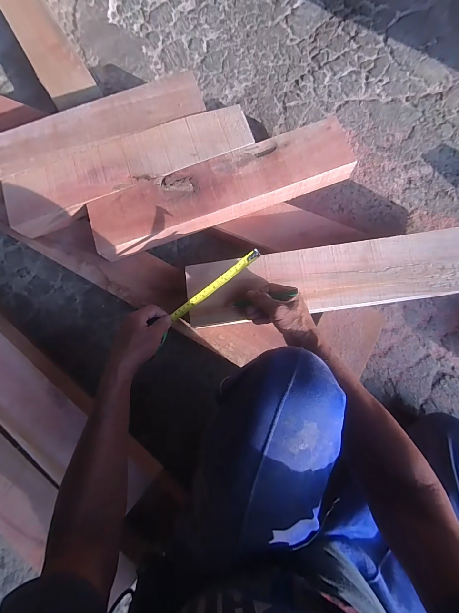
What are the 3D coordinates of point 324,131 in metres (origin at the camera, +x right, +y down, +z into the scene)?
(0.200, -0.371, 0.601)

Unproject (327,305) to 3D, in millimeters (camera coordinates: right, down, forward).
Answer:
(186, -2, 539)

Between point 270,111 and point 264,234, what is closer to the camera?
point 264,234

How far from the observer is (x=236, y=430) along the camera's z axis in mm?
308

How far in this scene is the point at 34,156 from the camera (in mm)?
641

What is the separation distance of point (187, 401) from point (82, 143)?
2.043 ft

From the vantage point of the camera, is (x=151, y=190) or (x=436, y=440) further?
(x=151, y=190)

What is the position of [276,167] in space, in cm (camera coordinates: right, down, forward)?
(9.8, -29.0, 59.3)

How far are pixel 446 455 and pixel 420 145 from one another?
0.685 m

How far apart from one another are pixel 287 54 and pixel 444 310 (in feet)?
2.558

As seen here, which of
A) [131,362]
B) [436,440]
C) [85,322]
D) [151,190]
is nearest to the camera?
[131,362]

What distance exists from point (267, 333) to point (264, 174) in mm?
333

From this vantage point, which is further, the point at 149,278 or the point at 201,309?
the point at 149,278

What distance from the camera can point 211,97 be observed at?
0.777m

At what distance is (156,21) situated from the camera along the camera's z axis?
830 mm

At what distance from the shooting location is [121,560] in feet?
1.595

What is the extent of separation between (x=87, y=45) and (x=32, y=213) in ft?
2.000

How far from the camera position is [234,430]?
311 mm

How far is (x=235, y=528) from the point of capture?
31.6cm

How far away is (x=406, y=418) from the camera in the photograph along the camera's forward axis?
61.2 cm

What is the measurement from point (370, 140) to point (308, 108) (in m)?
0.180

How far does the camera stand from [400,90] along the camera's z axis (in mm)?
717

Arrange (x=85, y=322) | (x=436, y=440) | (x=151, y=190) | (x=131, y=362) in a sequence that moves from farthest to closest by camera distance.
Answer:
1. (x=85, y=322)
2. (x=151, y=190)
3. (x=436, y=440)
4. (x=131, y=362)
